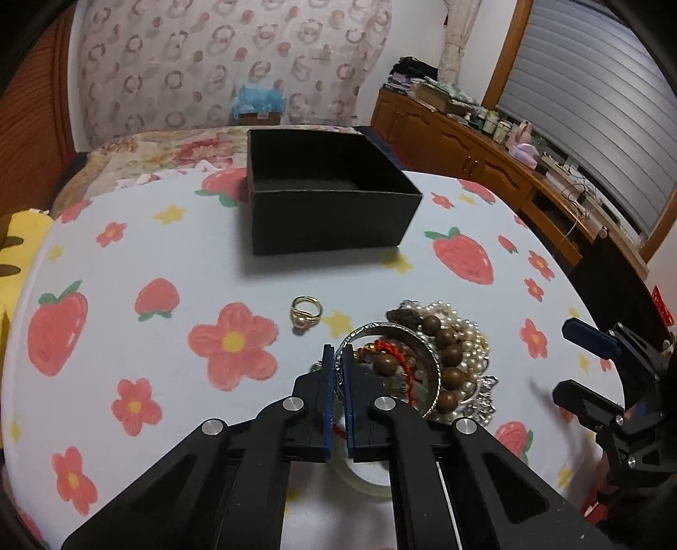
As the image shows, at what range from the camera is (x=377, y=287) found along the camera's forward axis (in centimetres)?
19.5

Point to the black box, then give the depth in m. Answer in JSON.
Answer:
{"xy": [326, 199], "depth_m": 0.164}

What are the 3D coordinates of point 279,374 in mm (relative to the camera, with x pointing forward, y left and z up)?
(139, 34, -49)

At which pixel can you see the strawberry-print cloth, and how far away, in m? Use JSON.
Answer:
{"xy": [140, 351], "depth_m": 0.123}

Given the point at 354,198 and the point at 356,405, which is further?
the point at 354,198

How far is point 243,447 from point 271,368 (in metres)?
0.078

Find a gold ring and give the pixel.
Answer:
(306, 312)

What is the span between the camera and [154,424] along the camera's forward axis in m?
0.101

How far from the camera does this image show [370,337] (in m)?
0.147

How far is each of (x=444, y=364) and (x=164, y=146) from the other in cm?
127.8

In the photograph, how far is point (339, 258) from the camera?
20.5 cm

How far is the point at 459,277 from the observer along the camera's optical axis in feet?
0.738

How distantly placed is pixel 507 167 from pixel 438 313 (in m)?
1.335

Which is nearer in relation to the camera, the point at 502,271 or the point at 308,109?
the point at 502,271

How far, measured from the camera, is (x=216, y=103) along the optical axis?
138.0 centimetres

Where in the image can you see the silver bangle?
(384, 331)

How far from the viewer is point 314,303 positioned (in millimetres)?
174

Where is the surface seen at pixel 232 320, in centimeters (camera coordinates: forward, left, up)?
(15.3, 6.6, -2.1)

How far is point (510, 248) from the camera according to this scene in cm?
28.9

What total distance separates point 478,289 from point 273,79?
6.685ft

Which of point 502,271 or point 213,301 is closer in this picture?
point 213,301
